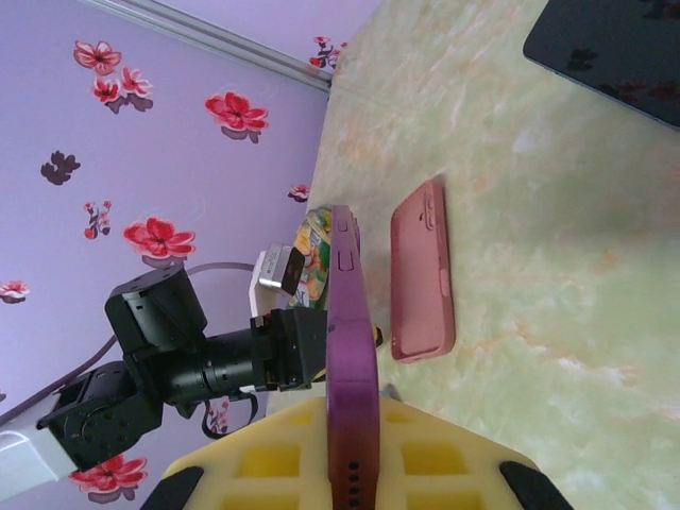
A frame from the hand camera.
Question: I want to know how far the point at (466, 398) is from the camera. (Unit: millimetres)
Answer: I'd estimate 278 millimetres.

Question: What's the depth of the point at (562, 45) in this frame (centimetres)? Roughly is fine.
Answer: About 25 centimetres.

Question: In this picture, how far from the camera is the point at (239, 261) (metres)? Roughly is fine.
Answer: Around 0.78 metres.

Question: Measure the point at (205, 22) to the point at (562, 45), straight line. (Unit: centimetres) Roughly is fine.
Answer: Roughly 67 centimetres in a straight line.

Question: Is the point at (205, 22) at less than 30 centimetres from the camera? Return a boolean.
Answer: False

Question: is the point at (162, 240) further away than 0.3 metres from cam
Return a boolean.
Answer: True

